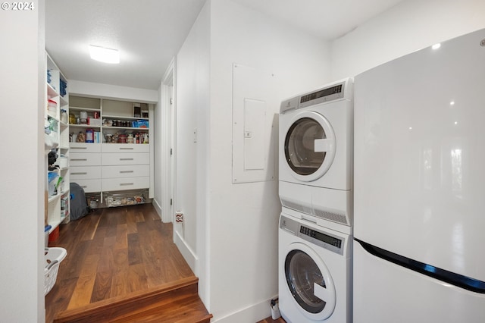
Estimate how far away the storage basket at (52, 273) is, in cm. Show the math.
Opposite edges: (47, 247), (46, 295)
True span ≈ 36.6 cm
Apparent span = √((47 - 46)² + (295 - 247)²) = 48 px
Focal length ≈ 210 px
Distance = focal length × true span / apparent span = 210 × 36.6 / 48 = 160.1 cm
